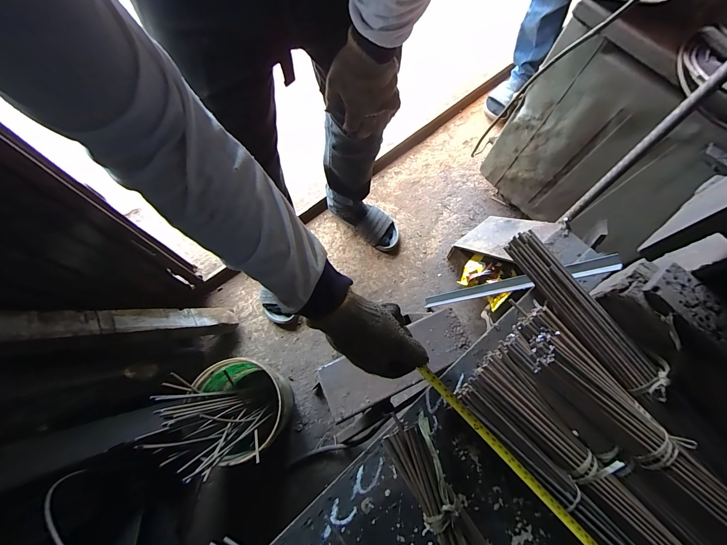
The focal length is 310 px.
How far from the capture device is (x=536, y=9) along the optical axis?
3.033ft

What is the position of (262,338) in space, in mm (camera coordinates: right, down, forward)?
(-277, 179, 841)

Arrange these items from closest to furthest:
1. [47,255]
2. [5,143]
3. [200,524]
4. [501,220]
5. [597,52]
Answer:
[5,143] → [47,255] → [597,52] → [200,524] → [501,220]

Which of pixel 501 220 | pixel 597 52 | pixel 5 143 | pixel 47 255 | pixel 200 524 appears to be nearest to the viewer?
pixel 5 143

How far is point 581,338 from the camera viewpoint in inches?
17.28

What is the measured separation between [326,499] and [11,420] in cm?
57.0

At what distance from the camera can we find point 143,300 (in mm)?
713

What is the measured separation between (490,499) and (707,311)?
36.5 cm

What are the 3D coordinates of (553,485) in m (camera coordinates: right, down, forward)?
(0.227, 0.254, 0.367)

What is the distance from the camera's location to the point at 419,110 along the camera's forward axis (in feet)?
3.621

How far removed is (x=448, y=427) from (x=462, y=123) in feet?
3.517

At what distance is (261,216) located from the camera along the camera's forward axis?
0.285 metres

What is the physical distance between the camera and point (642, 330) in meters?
0.428

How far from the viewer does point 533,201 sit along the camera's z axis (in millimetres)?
896

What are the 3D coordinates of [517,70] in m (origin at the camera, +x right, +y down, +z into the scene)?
(0.552, -0.725, 1.100)

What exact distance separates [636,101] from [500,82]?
68.4 cm

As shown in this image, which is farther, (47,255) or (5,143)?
(47,255)

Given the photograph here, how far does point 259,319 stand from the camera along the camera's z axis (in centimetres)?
85.5

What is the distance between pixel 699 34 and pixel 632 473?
0.712 metres

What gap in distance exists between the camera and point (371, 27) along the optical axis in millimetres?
391

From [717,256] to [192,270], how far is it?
991 mm

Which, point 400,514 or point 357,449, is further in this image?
point 357,449

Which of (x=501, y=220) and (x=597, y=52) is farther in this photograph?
(x=501, y=220)
